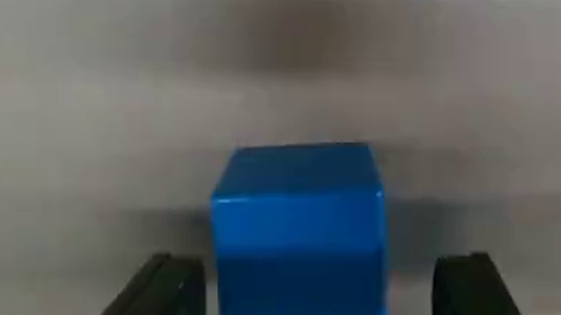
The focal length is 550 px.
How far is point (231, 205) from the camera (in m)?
0.152
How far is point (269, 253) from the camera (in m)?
0.155
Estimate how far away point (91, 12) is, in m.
0.186
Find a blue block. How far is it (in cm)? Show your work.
Position in the image: (298, 209)
Opposite edges: (217, 251), (386, 241)
Apparent size = sqrt((386 - 217)**2 + (251 - 241)**2) = 169 px
Real size ~ 4.8 cm
Depth = focal length * real size / apparent size = 550 * 4.8 / 169 = 15.6 cm
